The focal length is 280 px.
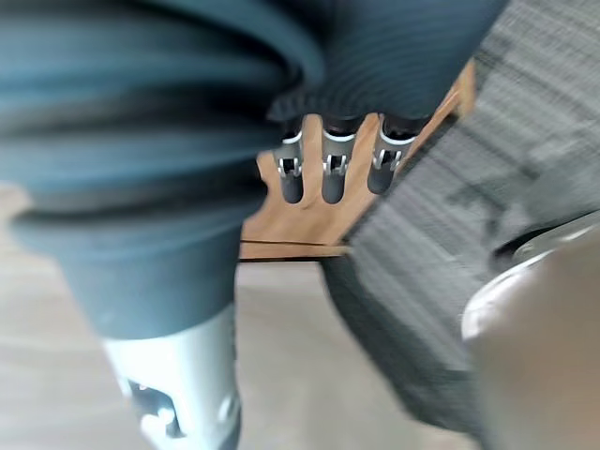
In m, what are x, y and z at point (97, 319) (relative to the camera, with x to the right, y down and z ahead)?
(-0.049, 0.021, 0.071)

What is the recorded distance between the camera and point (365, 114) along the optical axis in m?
0.09

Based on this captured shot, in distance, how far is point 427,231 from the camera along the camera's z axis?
2.454 feet

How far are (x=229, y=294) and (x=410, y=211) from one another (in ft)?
2.56

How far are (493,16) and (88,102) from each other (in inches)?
3.25

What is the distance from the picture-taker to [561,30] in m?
0.59

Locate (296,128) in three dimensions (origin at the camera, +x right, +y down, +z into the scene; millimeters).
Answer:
(2, -49, 128)

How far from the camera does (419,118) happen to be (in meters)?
0.10

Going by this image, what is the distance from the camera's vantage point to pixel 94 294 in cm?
6.6

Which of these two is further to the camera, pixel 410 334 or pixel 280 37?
pixel 410 334

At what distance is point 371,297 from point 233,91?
32.49 inches

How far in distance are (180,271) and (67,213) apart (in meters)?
0.03

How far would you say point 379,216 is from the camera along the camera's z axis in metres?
0.83

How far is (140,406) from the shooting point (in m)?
0.08

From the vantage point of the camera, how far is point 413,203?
77.3 centimetres

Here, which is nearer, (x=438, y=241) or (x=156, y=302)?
(x=156, y=302)

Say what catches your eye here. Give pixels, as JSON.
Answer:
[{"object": "bedside table", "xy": [309, 225]}]

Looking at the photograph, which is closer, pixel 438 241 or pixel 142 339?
pixel 142 339
